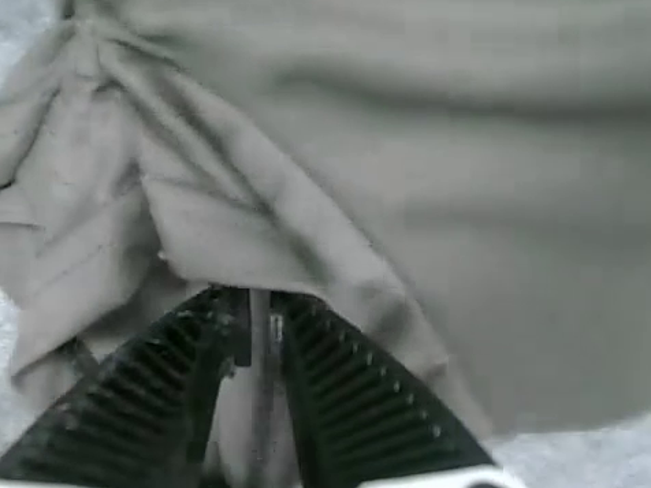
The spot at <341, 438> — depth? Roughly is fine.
9 centimetres.
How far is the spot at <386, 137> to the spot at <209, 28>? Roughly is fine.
4 centimetres.
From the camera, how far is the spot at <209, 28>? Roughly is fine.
11 centimetres.
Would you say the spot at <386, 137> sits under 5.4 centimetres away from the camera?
No.
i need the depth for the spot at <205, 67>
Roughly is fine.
11 centimetres.
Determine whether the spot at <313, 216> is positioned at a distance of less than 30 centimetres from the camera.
Yes.
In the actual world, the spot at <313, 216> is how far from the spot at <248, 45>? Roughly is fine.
4 centimetres.
